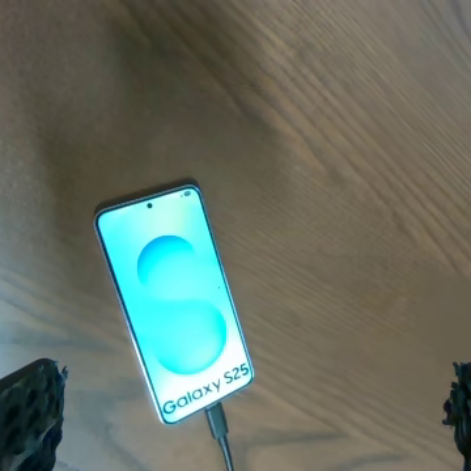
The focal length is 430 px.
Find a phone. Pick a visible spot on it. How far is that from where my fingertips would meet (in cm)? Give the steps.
Where the fingertips would meet: pixel (251, 386), depth ≈ 9.5 cm
Phone: pixel (152, 228), depth ≈ 26.7 cm
Forward = object depth − fingertip depth = 26.7 − 9.5 = 17.2 cm
Right of the fingertips ≈ -6.4 cm
Down from the fingertips ≈ -3.9 cm
Straight-line distance = √(forward² + right² + down²) = √(17.2² + (-6.4)² + (-3.9)²) = 18.8 cm
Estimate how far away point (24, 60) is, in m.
0.24
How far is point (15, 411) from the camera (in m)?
0.08
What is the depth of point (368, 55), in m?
0.36
